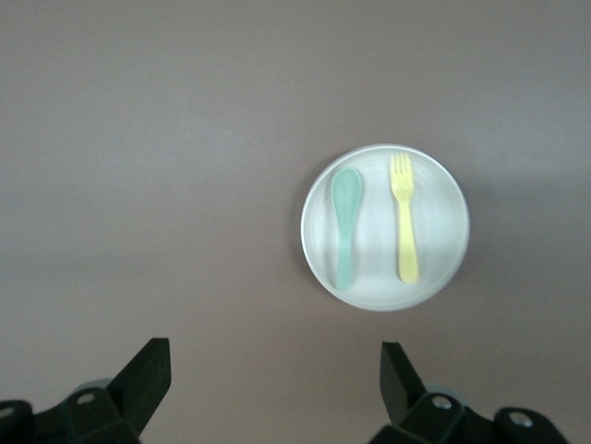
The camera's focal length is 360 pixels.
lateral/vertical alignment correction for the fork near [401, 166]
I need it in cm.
Right by 13.5 cm / up by 11.0 cm.
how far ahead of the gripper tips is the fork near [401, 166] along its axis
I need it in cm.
28.1 cm.
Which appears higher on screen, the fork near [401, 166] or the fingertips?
The fork near [401, 166].
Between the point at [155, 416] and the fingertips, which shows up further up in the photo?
The fingertips.
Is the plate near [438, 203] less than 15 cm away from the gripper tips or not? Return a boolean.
False
